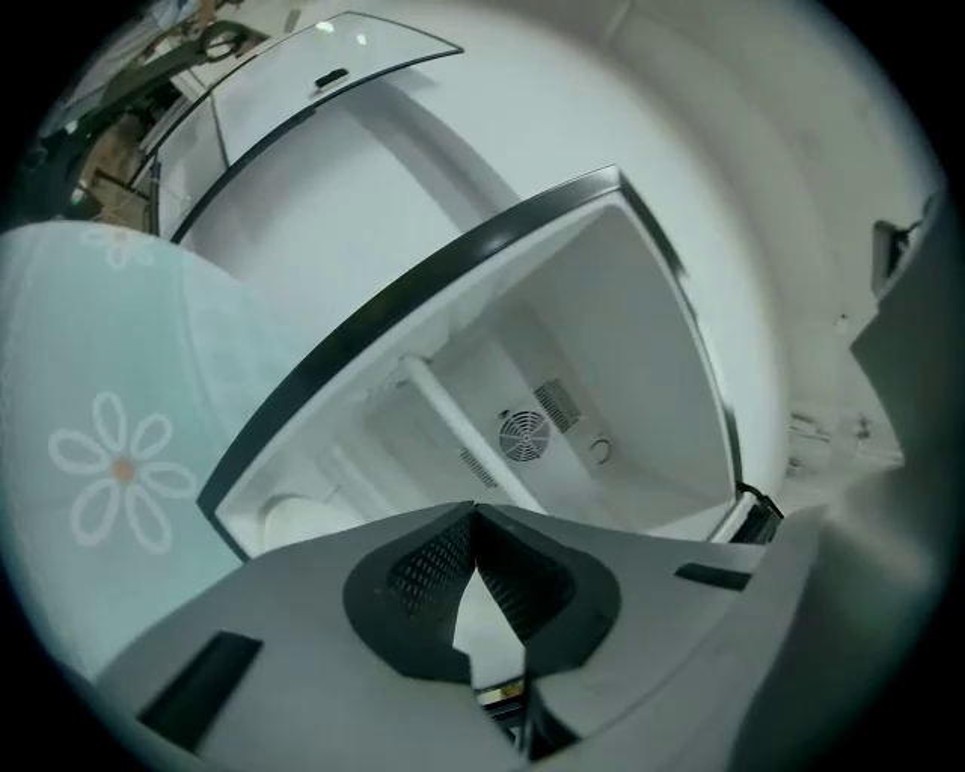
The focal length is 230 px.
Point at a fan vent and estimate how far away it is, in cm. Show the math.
Pixel: (523, 435)
Endpoints: (523, 410), (523, 462)
Apparent span = 462 − 410 = 52 px
Actual span ≈ 8.0 cm
Depth = focal length × actual span / apparent span = 230 × 8.0 / 52 = 35.4 cm
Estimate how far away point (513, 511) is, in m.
0.091
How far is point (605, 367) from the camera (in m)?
0.270
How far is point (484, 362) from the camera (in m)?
0.319
